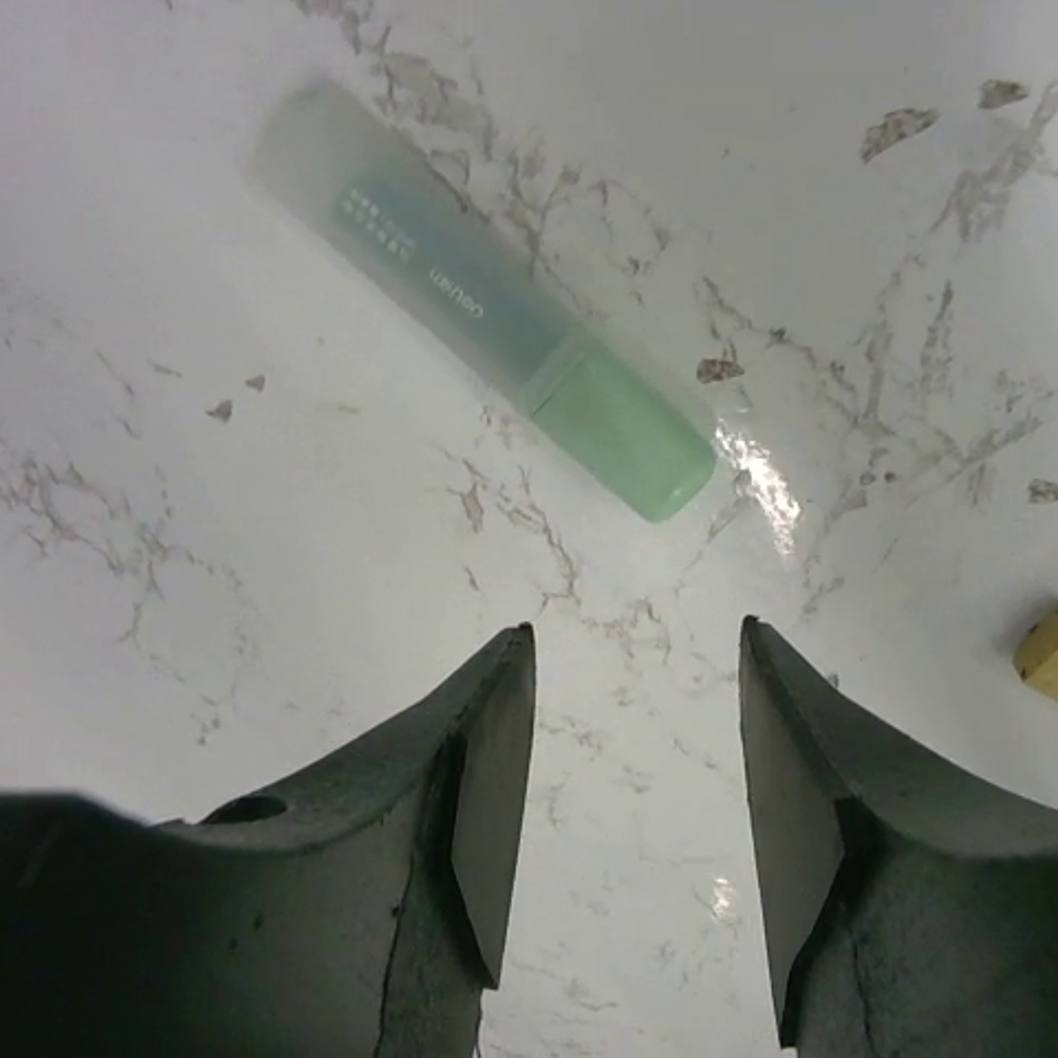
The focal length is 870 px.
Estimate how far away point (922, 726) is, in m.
0.244
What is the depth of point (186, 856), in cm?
4.2
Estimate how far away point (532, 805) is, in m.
0.271
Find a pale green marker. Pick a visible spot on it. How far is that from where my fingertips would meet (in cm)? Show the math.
Where the fingertips would meet: at (633, 640), depth ≈ 14.9 cm
Pale green marker: at (329, 159), depth ≈ 18.9 cm
Ahead = object depth - fingertip depth = 18.9 - 14.9 = 4.0 cm
Right of the fingertips ≈ -6.7 cm
Down from the fingertips ≈ -10.1 cm
Straight-line distance = √(ahead² + right² + down²) = √(4.0² + (-6.7)² + (-10.1)²) = 12.8 cm
